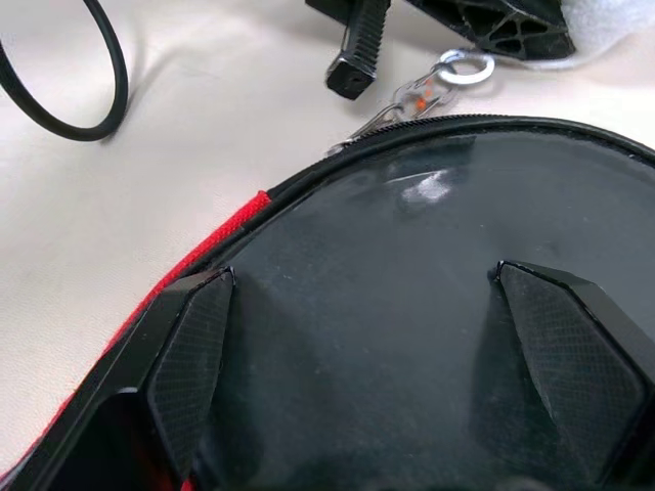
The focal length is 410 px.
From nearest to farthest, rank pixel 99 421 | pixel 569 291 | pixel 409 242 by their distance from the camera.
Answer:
pixel 99 421 → pixel 569 291 → pixel 409 242

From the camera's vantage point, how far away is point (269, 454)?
86 millimetres

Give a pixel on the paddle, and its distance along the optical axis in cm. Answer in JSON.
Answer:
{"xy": [409, 298], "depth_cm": 10.2}

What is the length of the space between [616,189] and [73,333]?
0.521 ft

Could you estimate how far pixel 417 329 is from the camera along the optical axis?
99mm

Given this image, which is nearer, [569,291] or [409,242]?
[569,291]

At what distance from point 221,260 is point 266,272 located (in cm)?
1.2

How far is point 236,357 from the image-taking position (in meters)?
0.09

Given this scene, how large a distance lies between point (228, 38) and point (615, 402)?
0.17 m

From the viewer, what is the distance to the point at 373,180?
11.2 centimetres

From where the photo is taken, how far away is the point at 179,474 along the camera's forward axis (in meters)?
0.07

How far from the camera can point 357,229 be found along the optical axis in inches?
4.27

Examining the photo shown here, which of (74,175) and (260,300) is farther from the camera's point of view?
(74,175)

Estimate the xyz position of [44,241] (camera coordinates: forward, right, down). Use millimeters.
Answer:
(125, -87, -1)

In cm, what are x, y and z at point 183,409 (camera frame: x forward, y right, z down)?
(6.8, -2.4, 2.8)

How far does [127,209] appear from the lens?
131mm

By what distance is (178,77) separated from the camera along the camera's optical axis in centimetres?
16.0

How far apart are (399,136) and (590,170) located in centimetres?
5.7
